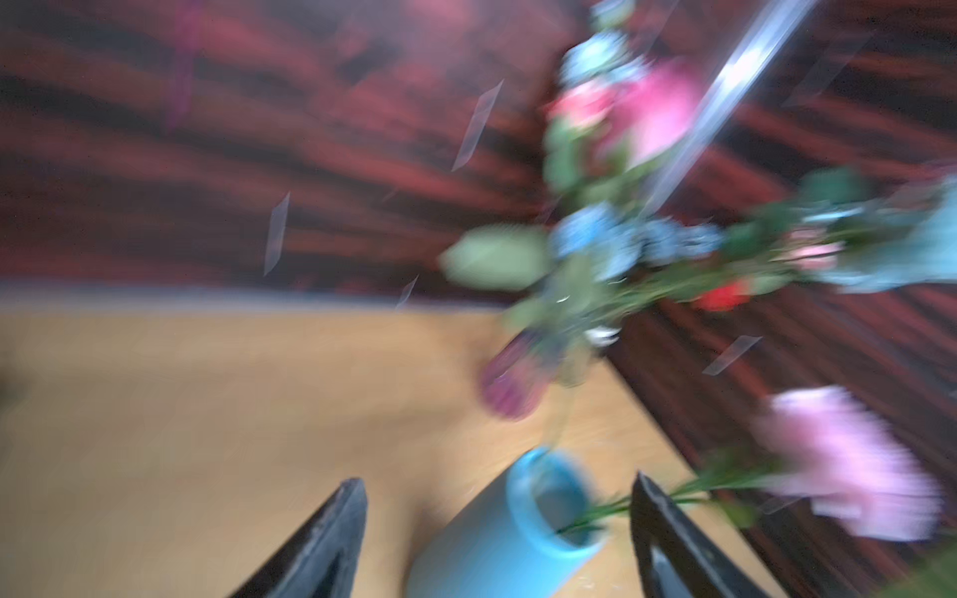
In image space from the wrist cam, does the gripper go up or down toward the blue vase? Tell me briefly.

Down, in the image.

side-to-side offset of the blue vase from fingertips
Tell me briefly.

From here, 7 millimetres to the right.

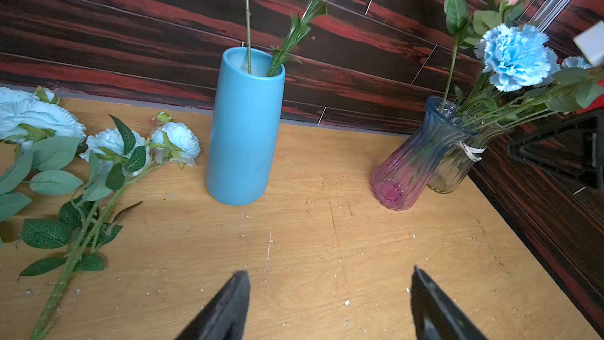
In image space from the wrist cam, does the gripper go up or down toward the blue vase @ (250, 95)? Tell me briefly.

Up, in the image.

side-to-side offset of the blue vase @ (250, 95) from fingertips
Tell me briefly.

From here, 85 millimetres to the left.

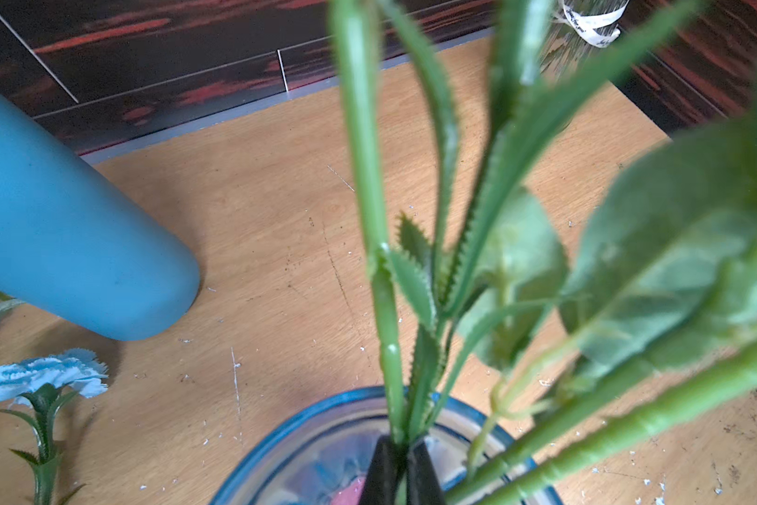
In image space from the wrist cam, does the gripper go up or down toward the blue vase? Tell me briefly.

Up, in the image.

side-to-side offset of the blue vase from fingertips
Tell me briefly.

From here, 197 millimetres to the left.

